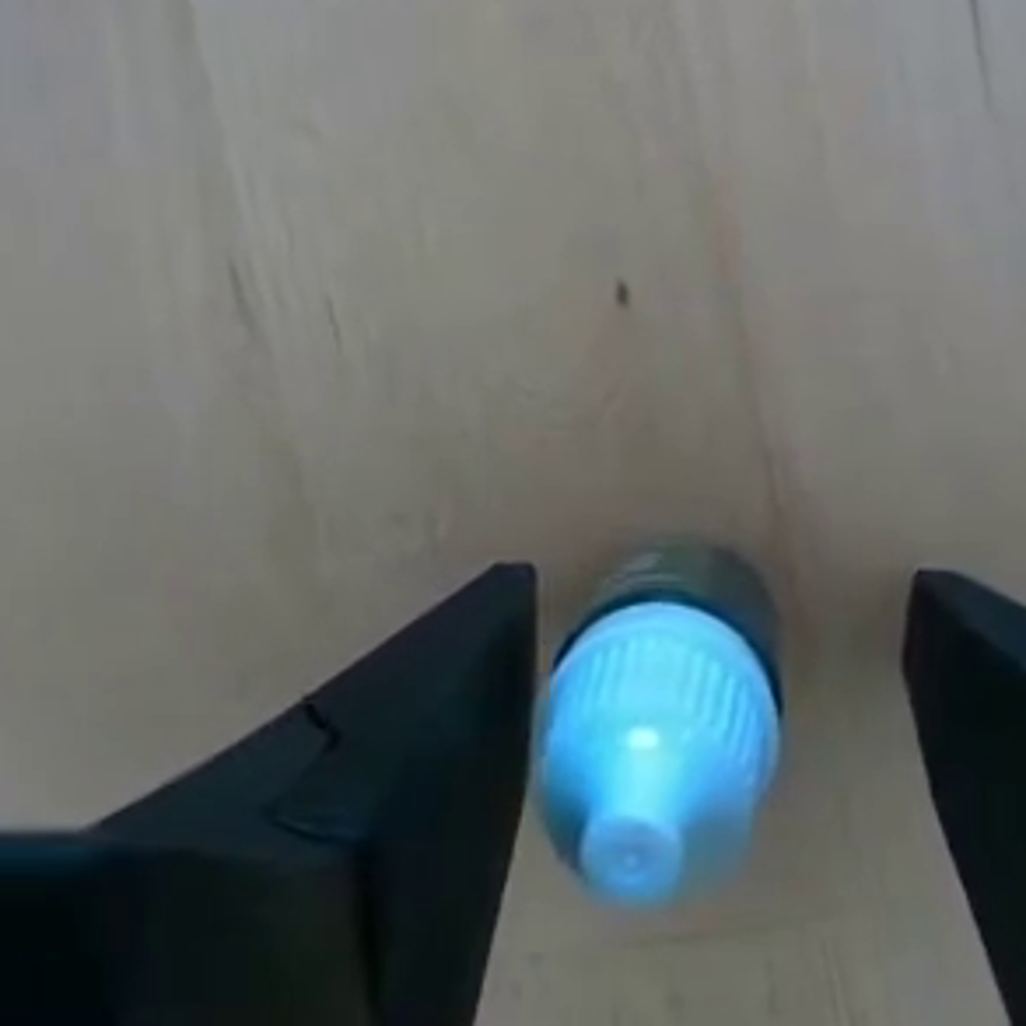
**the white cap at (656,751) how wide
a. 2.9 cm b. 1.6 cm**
b

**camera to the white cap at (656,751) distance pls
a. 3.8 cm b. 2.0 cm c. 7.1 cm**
c

